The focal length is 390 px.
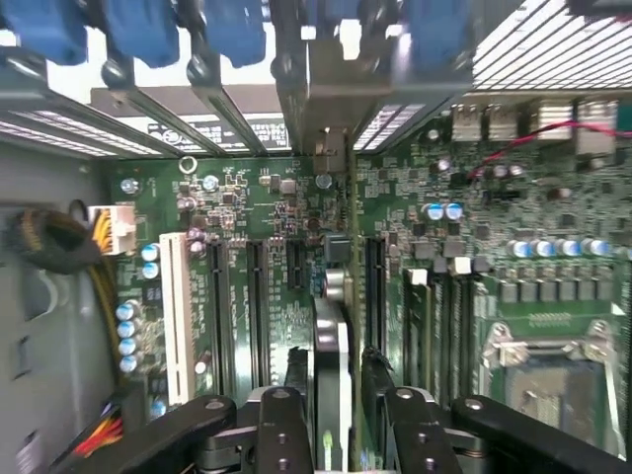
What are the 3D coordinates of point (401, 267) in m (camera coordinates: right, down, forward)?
(0.045, 0.013, 0.204)

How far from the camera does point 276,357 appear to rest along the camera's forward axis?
205mm

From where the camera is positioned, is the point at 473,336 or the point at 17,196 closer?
the point at 17,196

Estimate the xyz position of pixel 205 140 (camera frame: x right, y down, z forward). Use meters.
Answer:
(-0.046, -0.042, 0.162)

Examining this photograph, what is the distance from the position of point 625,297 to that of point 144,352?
259 millimetres

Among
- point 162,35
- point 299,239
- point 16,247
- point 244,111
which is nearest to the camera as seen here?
point 162,35

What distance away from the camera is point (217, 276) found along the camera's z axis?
20.0cm

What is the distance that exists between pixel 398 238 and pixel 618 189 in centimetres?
12.0

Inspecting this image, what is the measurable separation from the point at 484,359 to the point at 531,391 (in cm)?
3.2

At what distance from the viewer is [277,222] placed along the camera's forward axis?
202 millimetres

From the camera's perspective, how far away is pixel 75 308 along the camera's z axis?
179 millimetres

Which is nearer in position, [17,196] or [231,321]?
[17,196]

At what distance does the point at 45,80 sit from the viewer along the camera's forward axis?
0.09 m

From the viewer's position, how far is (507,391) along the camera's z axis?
20.9 centimetres

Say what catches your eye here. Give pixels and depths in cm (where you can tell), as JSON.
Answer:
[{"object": "gpu", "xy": [333, 335]}, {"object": "motherboard", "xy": [267, 197], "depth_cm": 20.1}]

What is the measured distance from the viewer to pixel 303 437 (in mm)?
81

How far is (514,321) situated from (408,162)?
0.337ft

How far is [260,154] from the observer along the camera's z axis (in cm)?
19.5
